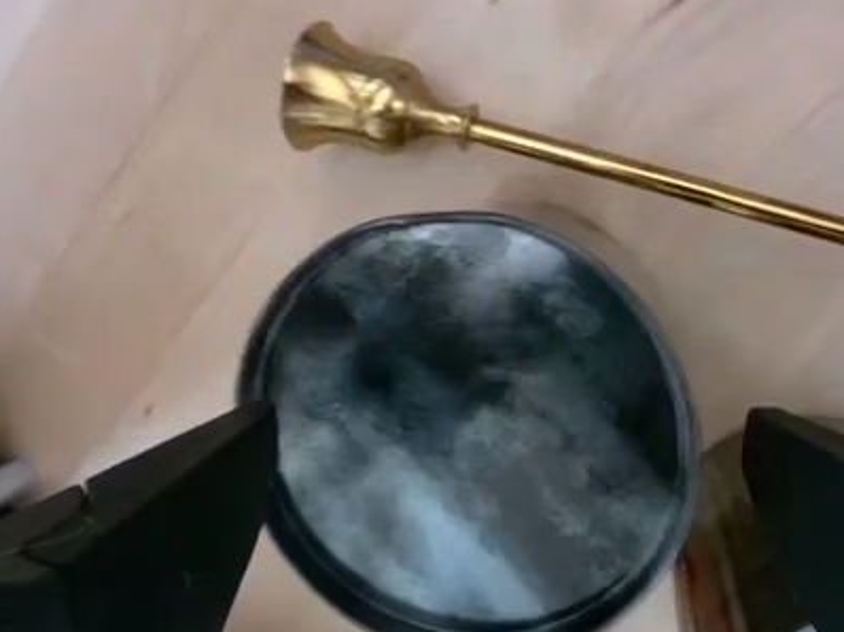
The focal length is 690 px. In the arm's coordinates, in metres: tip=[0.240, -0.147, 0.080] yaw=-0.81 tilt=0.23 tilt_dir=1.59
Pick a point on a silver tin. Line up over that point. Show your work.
Silver tin: at (469, 420)
Going straight down, the gripper lands at: (511, 415)
Offset right in the image ≈ -0.007 m
Offset up in the image ≈ -0.002 m
Image right, in the arm's axes = (cos(yaw), sin(yaw)) = (cos(-0.81), sin(-0.81)) = (0.689, -0.724)
Image up, in the arm's axes = (-sin(yaw), cos(yaw)) = (0.724, 0.689)
Move = offset right × image right + offset up × image up = -0.007 × (0.689, -0.724) + (-0.002) × (0.724, 0.689) = (-0.006, 0.004) m
New position = tip + move = (0.240, -0.147) + (-0.006, 0.004) = (0.234, -0.143) m
Distance to move = √((-0.006)² + 0.004²) = 0.007 m
Already lined up (within 0.02 m)? 0.007 < 0.02, so yes
